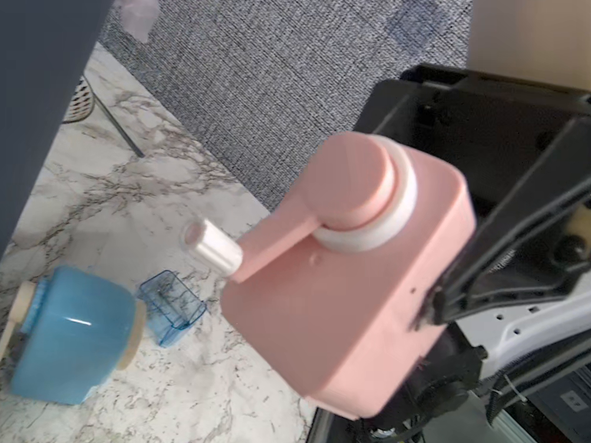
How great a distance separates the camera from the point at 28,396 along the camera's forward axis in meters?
0.226

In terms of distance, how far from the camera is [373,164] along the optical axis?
0.116m

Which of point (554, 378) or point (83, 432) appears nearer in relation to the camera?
point (83, 432)

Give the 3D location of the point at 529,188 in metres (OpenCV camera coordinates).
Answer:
(0.069, -0.008, 0.136)

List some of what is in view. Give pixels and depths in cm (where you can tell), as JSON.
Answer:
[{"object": "blue sharpener", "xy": [71, 334], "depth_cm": 20.9}, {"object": "clear blue tray", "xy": [172, 307]}]

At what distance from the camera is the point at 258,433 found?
0.350 metres

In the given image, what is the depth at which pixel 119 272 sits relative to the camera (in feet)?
1.181

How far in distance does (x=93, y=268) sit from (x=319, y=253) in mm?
296

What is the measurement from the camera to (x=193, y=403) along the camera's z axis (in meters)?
0.321

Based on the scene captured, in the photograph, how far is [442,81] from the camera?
19.7 centimetres

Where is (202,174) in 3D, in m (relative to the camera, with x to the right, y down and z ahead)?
(-0.148, -0.068, 0.611)

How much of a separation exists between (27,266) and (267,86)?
20.26 inches

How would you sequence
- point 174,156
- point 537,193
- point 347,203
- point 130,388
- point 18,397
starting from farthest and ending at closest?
point 174,156 > point 130,388 > point 18,397 > point 537,193 > point 347,203

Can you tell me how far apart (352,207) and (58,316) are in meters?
0.185

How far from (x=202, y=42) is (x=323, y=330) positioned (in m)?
0.704

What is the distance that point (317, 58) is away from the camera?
681 mm

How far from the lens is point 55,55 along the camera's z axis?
0.584 feet

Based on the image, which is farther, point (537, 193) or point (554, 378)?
point (554, 378)
